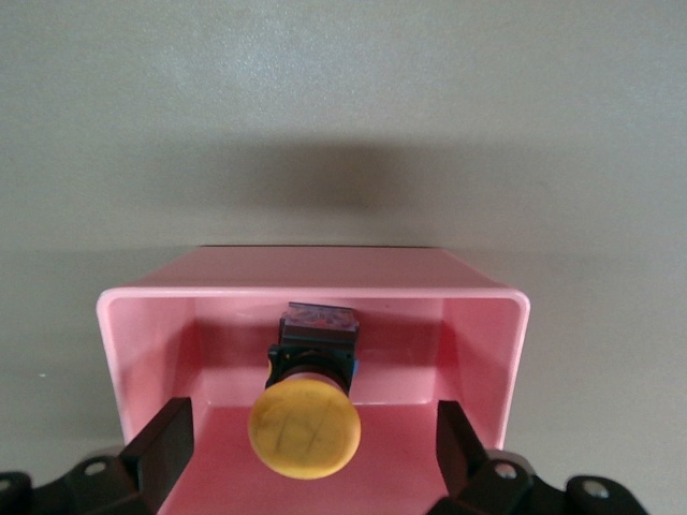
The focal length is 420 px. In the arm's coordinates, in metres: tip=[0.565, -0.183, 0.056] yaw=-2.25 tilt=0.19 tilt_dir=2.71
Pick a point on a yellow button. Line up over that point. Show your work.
Yellow button: at (305, 427)
Spot straight below the gripper: (318, 410)
Error right in the image ~ -0.005 m
Error up in the image ~ 0.010 m, after correcting for the viewing angle (in raw pixels, the point is below the landing spot)
Image right, in the arm's axes = (cos(yaw), sin(yaw)) = (cos(-2.25), sin(-2.25)) = (-0.628, -0.778)
Image up, in the arm's axes = (-sin(yaw), cos(yaw)) = (0.778, -0.628)
Move = error right * image right + error up * image up = -0.005 * (-0.628, -0.778) + 0.010 * (0.778, -0.628) = (0.011, -0.002) m
New position = tip + move = (0.565, -0.183) + (0.011, -0.002) = (0.576, -0.185) m
Distance to move = sqrt(0.011**2 + (-0.002)**2) = 0.011 m
Lined up to begin with (within 0.02 m)? 0.011 < 0.02, so yes
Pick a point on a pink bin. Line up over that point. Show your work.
Pink bin: at (150, 322)
Spot straight below the gripper: (318, 410)
Error right in the image ~ -0.065 m
Error up in the image ~ 0.035 m
Image right, in the arm's axes = (cos(yaw), sin(yaw)) = (cos(-2.25), sin(-2.25)) = (-0.628, -0.778)
Image up, in the arm's axes = (-sin(yaw), cos(yaw)) = (0.778, -0.628)
Move = error right * image right + error up * image up = -0.065 * (-0.628, -0.778) + 0.035 * (0.778, -0.628) = (0.068, 0.029) m
New position = tip + move = (0.565, -0.183) + (0.068, 0.029) = (0.633, -0.154) m
Distance to move = sqrt(0.068**2 + 0.029**2) = 0.074 m
Lined up to begin with (within 0.02 m)? 0.074 >= 0.02, so no
